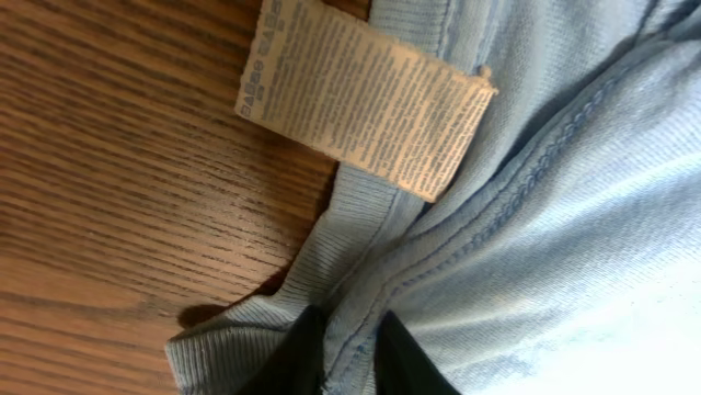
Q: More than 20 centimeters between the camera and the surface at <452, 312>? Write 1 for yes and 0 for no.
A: 0
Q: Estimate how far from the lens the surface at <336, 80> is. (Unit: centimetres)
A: 7.1
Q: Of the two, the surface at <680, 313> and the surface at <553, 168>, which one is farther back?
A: surface at <680, 313>
